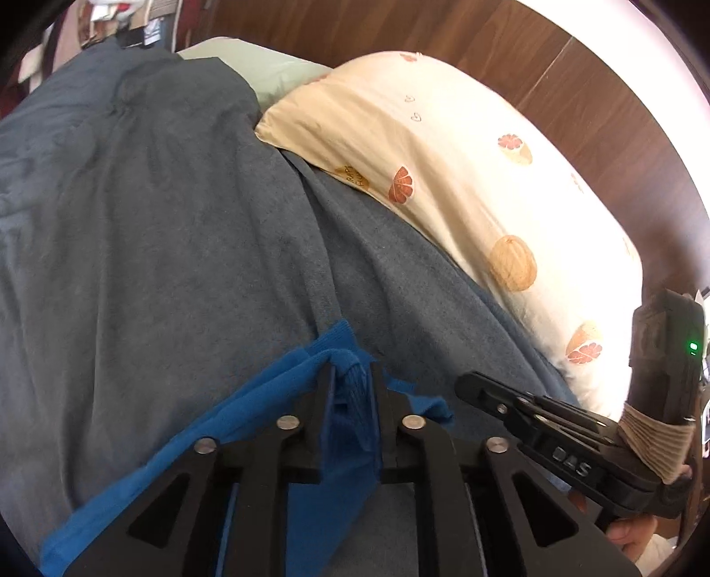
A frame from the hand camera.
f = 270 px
How far does pixel [192, 264] lie from the point of view of this shot? -> Roughly 21.2 centimetres.
Find the depth of pixel [440, 447]. -> Approximately 6.3 centimetres.
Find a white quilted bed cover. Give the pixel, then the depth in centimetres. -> I don't see the white quilted bed cover anywhere in the frame.
